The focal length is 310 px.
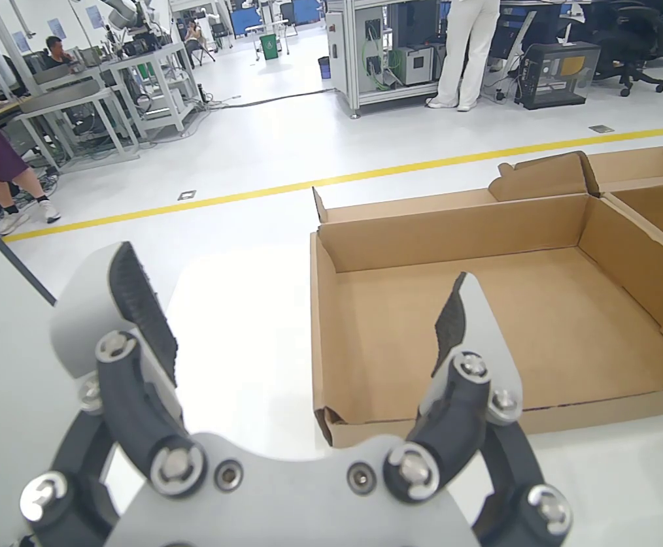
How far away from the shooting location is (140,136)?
3.23 m

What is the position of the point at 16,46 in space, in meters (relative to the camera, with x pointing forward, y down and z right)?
(2.547, -2.370, -3.263)

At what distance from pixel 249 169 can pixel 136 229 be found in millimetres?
940

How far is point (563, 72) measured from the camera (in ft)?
8.19

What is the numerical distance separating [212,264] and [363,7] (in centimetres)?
291.1

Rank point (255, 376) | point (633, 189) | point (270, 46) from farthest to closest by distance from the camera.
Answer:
point (270, 46) > point (633, 189) > point (255, 376)

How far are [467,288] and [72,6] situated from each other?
545.4 cm

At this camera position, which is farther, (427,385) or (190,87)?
(190,87)

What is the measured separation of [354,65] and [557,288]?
9.559 ft

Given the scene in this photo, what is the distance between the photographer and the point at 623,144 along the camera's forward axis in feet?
6.83

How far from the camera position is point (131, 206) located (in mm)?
2178

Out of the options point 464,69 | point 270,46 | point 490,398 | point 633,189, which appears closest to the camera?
point 490,398

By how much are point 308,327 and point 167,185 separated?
8.214ft

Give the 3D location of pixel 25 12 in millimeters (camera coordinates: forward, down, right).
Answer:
(2826, -3065, -3564)

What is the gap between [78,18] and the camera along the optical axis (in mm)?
3163

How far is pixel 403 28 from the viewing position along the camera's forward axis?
2.78 meters

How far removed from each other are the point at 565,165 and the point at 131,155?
3606 millimetres

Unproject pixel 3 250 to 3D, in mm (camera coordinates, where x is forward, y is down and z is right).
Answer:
(388, -32, -483)

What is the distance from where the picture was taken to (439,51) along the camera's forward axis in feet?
8.82

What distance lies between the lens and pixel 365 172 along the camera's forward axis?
2115mm

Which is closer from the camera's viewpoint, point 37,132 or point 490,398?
point 490,398

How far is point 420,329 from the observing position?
0.33 m

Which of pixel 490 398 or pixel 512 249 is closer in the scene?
pixel 490 398
